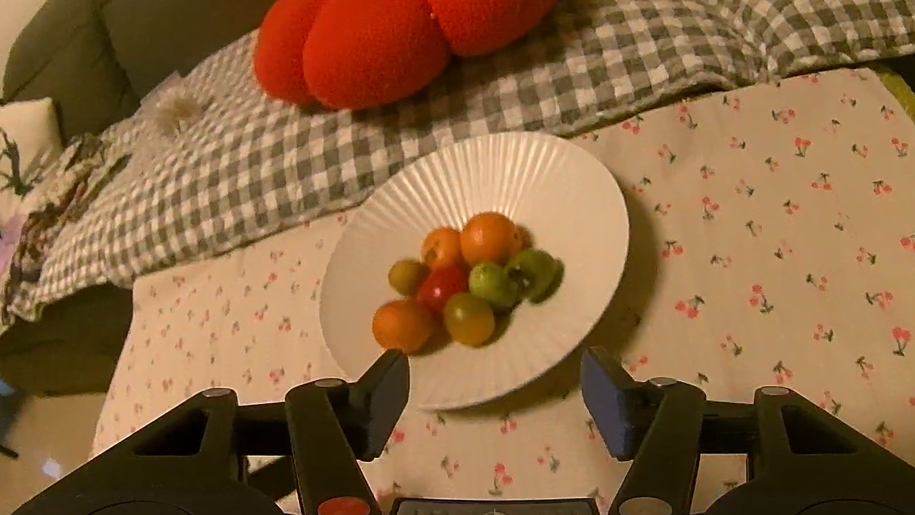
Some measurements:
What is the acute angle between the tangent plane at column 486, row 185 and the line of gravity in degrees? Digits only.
61
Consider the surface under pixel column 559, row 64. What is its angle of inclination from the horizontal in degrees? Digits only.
18
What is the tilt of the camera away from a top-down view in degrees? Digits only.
45
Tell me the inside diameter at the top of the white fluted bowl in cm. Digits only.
19.9
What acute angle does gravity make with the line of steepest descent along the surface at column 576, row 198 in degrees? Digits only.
60
